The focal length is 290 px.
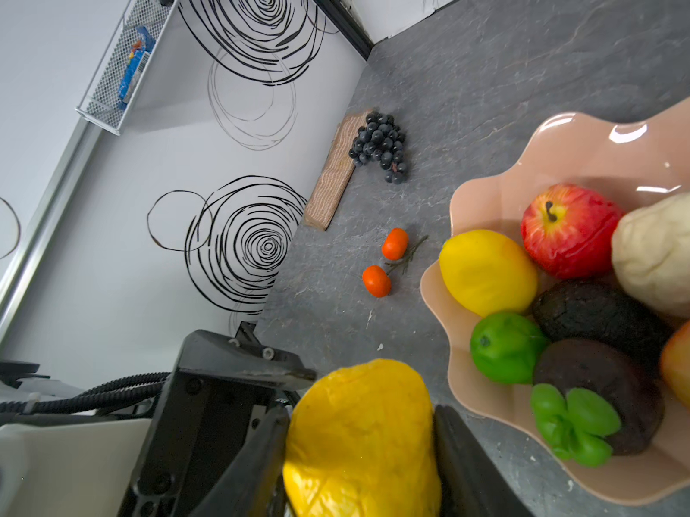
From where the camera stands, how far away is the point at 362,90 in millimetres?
669

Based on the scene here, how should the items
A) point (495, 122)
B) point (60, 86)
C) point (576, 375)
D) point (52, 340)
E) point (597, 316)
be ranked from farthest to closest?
point (52, 340)
point (60, 86)
point (495, 122)
point (597, 316)
point (576, 375)

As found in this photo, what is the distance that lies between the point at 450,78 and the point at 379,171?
177mm

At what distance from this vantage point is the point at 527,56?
360 millimetres

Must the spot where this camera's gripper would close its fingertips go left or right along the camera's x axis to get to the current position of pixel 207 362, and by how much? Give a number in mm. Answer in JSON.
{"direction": "left", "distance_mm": 70}

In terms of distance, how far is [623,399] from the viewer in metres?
0.14

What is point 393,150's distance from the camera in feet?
1.56

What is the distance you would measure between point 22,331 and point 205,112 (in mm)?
483

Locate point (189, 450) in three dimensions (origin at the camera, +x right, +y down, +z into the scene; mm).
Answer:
(-77, 90, 150)

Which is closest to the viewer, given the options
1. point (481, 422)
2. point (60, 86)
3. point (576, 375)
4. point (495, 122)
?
point (576, 375)

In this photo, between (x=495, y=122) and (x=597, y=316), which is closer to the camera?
(x=597, y=316)

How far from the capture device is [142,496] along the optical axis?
5.26 inches

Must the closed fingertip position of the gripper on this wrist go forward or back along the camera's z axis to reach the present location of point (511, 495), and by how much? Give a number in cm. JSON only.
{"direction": "back", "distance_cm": 3.7}

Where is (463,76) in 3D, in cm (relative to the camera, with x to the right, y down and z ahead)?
(18.4, -26.3, 43.6)

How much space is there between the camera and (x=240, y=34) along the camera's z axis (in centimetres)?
61.1

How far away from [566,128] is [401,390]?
0.863 feet

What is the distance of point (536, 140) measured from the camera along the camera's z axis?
252 mm

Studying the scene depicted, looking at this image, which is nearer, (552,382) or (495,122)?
(552,382)

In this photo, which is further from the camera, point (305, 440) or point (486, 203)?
point (486, 203)

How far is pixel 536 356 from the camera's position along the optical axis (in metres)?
0.19

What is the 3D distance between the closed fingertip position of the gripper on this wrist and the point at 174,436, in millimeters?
106

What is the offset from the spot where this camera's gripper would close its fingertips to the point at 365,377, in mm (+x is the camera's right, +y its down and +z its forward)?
(3, -13, 1)

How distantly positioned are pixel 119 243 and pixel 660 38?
80.3 centimetres

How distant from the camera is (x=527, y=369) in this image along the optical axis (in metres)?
0.19

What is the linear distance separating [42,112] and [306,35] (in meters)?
0.52

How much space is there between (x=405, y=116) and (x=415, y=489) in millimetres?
536

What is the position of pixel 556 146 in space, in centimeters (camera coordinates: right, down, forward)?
(18.6, -9.2, 24.5)
